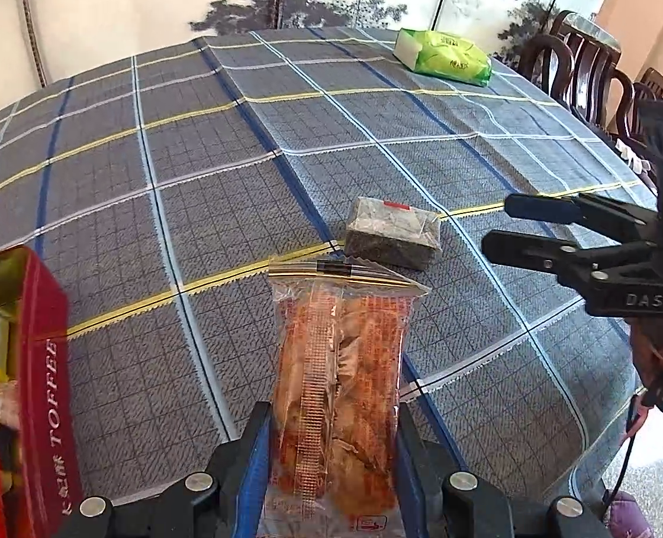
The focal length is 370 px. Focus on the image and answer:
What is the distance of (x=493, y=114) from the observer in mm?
439

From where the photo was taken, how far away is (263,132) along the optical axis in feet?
1.043

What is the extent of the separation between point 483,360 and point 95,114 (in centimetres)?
46.2

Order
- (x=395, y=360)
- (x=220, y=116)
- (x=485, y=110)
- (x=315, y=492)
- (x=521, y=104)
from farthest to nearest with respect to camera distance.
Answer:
1. (x=521, y=104)
2. (x=485, y=110)
3. (x=220, y=116)
4. (x=395, y=360)
5. (x=315, y=492)

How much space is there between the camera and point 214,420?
168 millimetres

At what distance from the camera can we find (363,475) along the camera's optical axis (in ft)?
0.308

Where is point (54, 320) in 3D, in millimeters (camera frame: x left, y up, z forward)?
(163, -24, 168)

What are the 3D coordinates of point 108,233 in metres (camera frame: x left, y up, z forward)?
(0.163, 0.032, 0.233)

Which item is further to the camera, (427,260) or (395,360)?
(427,260)

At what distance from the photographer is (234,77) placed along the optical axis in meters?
0.397

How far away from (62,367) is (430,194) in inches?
11.76

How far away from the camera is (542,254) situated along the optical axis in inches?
6.43

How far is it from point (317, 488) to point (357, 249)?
6.53 inches

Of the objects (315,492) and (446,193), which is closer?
(315,492)

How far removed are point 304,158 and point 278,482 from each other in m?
0.264

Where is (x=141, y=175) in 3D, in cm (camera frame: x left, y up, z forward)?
(16.0, 8.4, 27.3)

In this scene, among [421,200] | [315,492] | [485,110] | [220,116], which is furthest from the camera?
[485,110]

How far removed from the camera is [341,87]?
1.343 feet

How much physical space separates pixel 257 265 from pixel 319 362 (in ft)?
0.430

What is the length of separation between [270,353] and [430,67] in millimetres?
480

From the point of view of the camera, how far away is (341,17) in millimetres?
721

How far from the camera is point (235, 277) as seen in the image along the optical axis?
22.2 cm
